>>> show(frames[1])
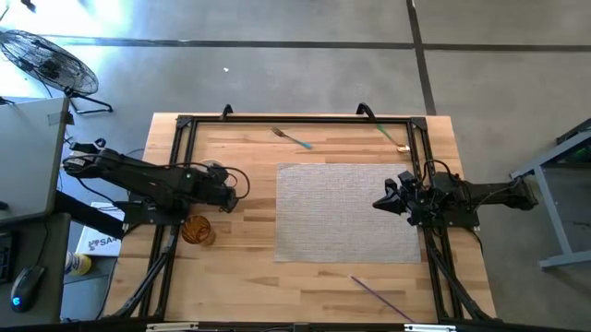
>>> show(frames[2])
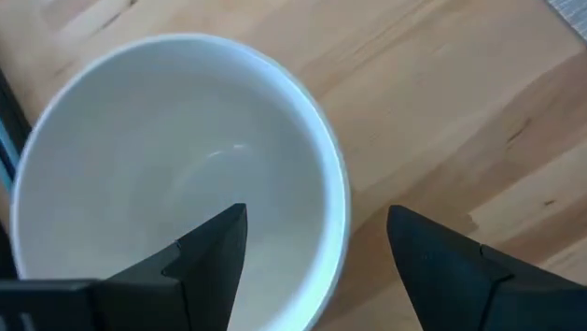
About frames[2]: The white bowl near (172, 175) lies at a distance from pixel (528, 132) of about 23.5 cm.
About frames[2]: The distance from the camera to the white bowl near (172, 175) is 19.8 cm.
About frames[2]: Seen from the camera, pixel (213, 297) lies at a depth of 7.4 cm.
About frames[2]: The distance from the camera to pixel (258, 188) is 20.1 cm.
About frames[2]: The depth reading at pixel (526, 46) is 19.9 cm.
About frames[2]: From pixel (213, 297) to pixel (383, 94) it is 18.0 cm.
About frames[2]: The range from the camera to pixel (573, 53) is 19.4 cm.
